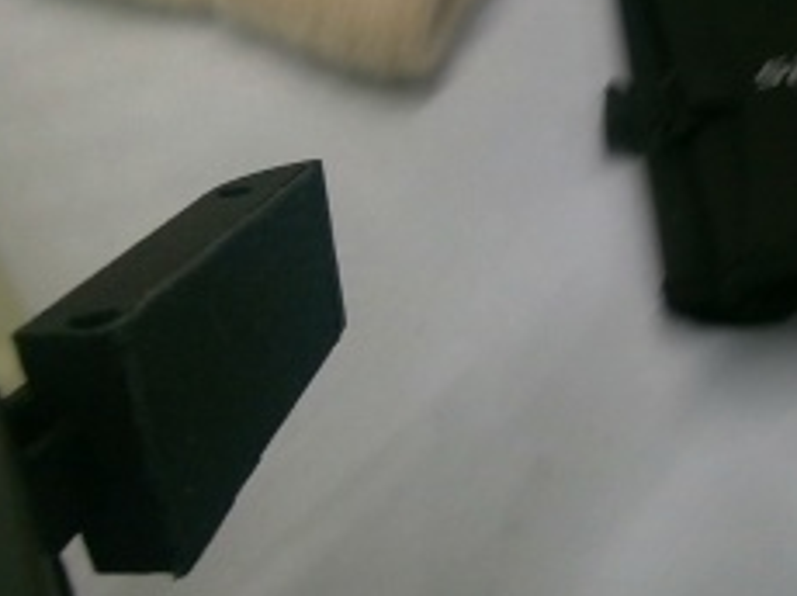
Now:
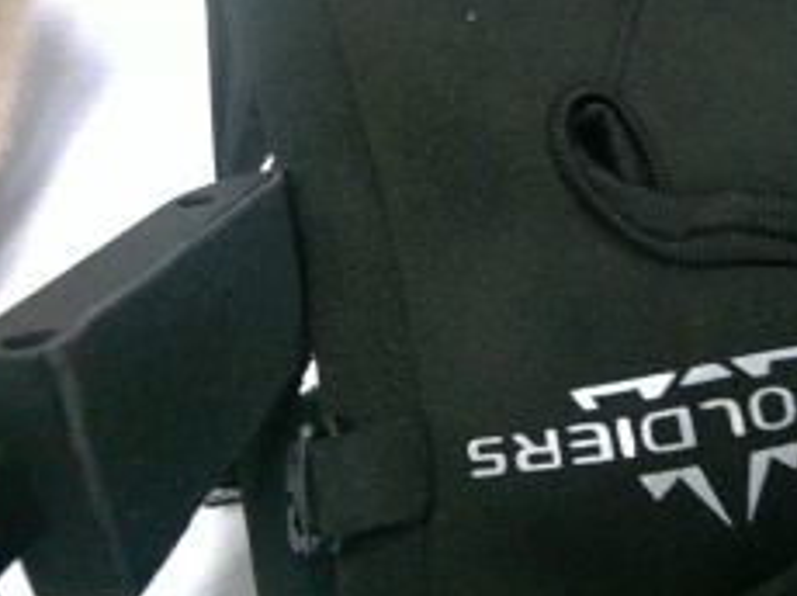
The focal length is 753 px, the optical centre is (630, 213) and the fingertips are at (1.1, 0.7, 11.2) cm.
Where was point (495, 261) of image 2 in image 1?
[782, 29]
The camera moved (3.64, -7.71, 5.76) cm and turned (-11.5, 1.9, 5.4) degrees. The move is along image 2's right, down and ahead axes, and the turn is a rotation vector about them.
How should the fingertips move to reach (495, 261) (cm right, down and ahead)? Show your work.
Match in image 1: (782, 29)
Lens distortion: small
Corrected for the turn = (782, 29) rotated by (11.5, -1.9, -5.4) degrees = (740, -154)
Parallax in y = -154 − 261 = -415 px
Pixels from centre = -154 − 213 = -367 px
Depth = (focal length × move down − pixels from centre × move ahead) ÷ parallax = (753 × (-7.71) − (-367) × 5.76) ÷ (-415) = (-5805.63 − (-2113.92)) ÷ (-415) = -3691.71 ÷ (-415) = 8.9 cm
Right of the camera = (x − centre x) × depth ÷ focal length = (495 − 630) × 8.9 ÷ 753 = -1.6 cm
Down from the camera = (y − centre y) × depth ÷ focal length = (261 − 213) × 8.9 ÷ 753 = 0.6 cm
From the fingertips = (right, down, depth) − fingertips = (-1.6, 0.6, 8.9) − (1.1, 0.7, 11.2) = (-2.7, -0.1, -2.3) cm
Between the fingers? maybe
